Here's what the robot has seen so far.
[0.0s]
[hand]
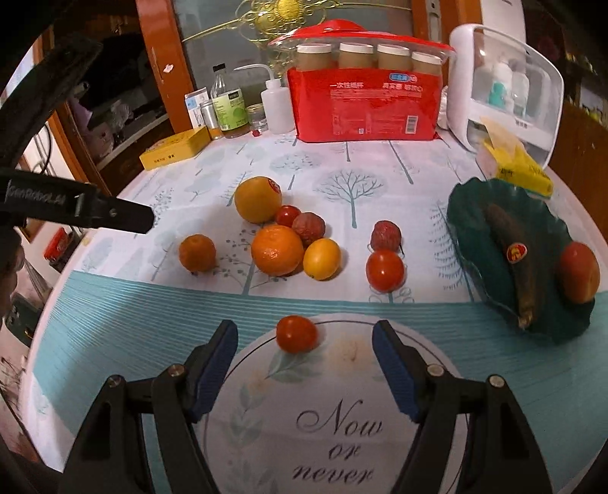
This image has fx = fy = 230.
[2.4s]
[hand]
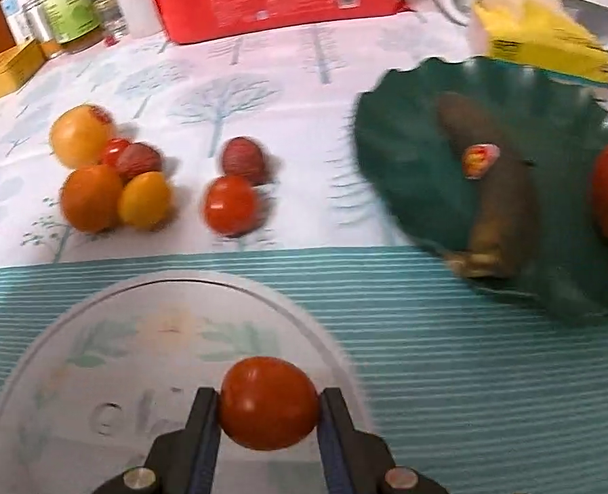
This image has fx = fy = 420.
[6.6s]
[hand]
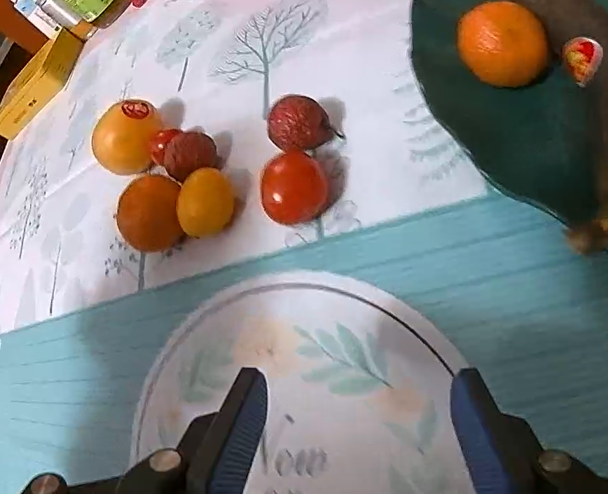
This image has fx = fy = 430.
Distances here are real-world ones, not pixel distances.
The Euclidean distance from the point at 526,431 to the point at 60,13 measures 0.69 m.
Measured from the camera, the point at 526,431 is 0.08 m away.
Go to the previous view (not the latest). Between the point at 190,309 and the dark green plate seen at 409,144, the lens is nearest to the point at 190,309.
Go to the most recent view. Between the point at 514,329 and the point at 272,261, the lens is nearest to the point at 514,329.
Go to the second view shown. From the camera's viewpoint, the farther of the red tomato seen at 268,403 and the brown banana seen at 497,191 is the brown banana.
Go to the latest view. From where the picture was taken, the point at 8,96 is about 0.54 m away.
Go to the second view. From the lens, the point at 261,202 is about 0.25 m away.
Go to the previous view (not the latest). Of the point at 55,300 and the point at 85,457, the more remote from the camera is the point at 55,300.
